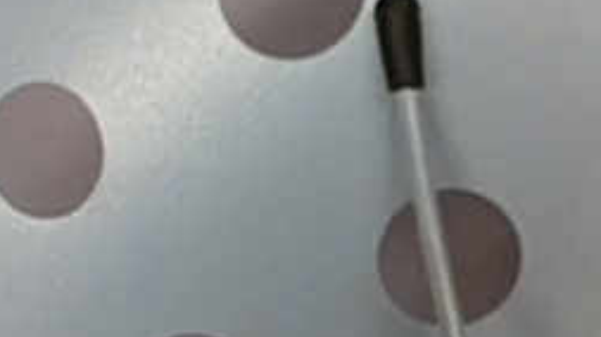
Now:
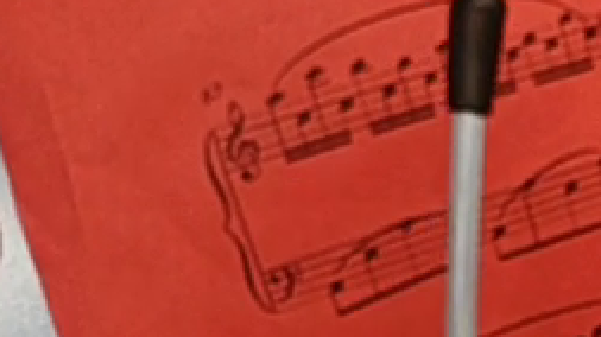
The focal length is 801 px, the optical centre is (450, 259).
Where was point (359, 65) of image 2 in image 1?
moved
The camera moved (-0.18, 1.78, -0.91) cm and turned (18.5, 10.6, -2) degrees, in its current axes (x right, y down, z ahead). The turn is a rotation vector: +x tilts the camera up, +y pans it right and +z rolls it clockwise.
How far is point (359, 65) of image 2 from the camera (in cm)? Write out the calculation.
In image 1: it moved, so can't triangulate
Estimated depth ≈ 11.3 cm
